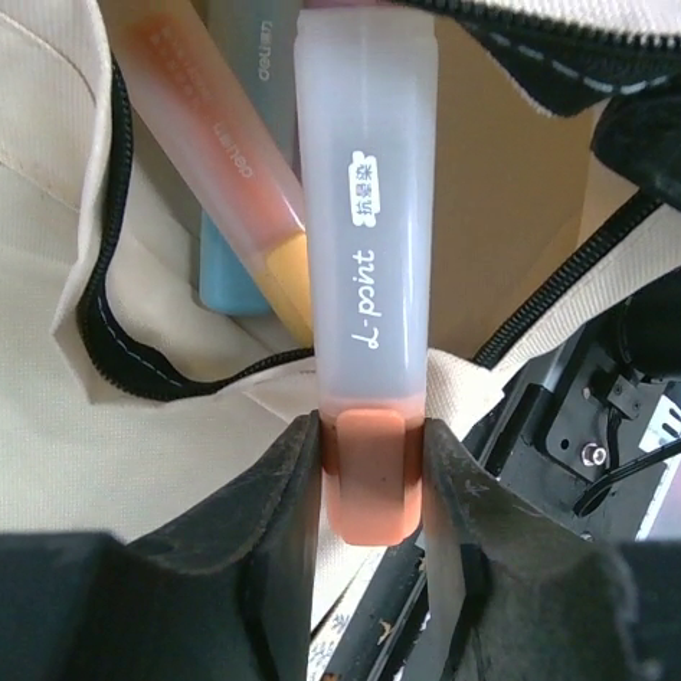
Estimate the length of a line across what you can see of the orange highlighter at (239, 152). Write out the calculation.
Physical span ≈ 2.5 cm
Edges: (187, 185), (269, 135)
Span in the image = √((269 − 187)² + (185 − 135)²) = 96 px
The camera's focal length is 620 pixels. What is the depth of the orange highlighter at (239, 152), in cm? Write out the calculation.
Depth = focal length × physical span / span in the image = 620 × 2.5 / 96 = 16.1 cm
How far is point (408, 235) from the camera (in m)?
0.109
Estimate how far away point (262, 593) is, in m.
0.067
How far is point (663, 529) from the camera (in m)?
0.400
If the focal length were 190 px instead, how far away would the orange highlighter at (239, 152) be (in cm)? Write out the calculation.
Depth = focal length × physical span / span in the image = 190 × 2.5 / 96 = 4.9 cm
